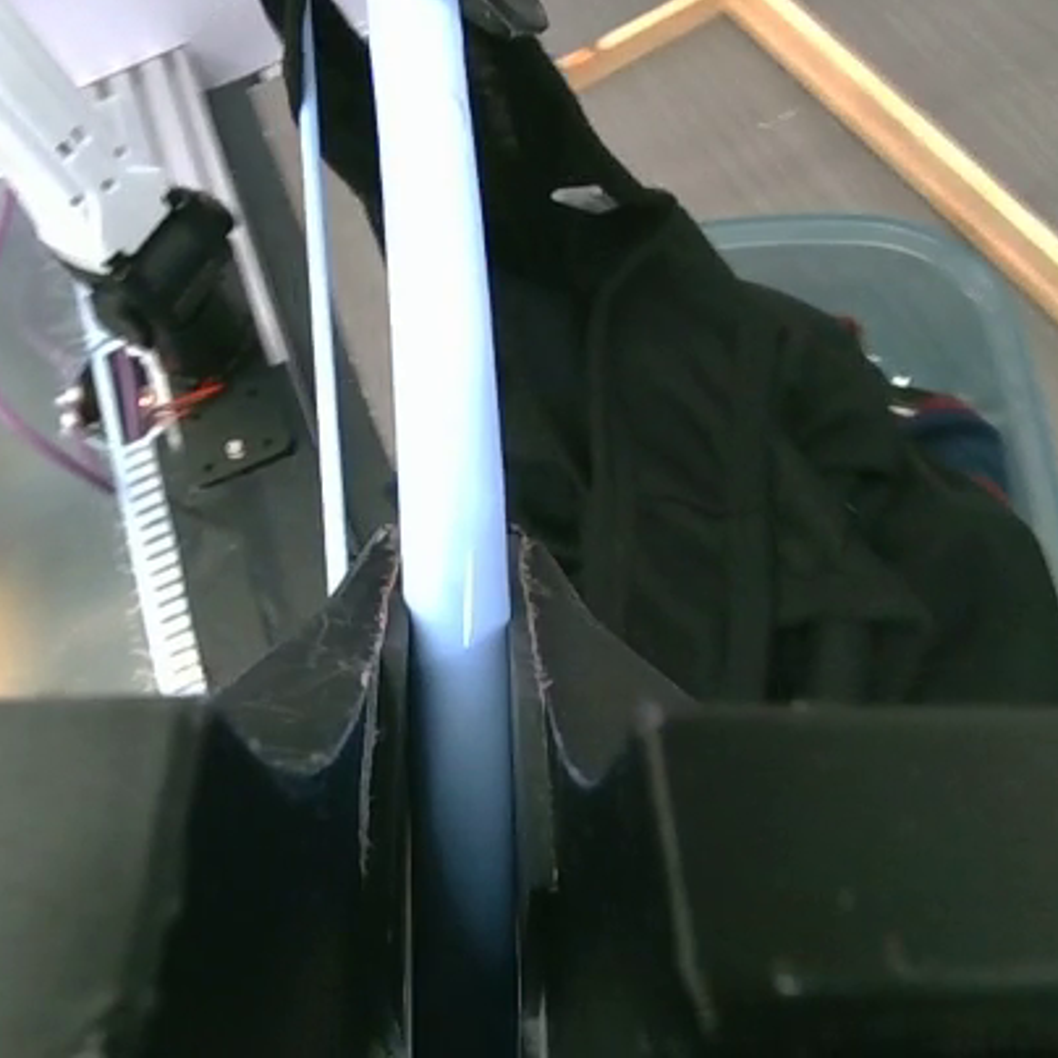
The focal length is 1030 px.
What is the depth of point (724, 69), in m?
0.721
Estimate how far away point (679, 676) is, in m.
0.327
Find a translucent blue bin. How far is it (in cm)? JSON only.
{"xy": [941, 318], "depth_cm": 53.3}
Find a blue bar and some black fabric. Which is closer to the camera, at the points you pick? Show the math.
Blue bar: pixel (451, 514), depth ≈ 10.7 cm
Black fabric: pixel (713, 467), depth ≈ 32.5 cm
Compare the depths: 10.7 < 32.5
Closer to the camera: blue bar
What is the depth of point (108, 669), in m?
0.596
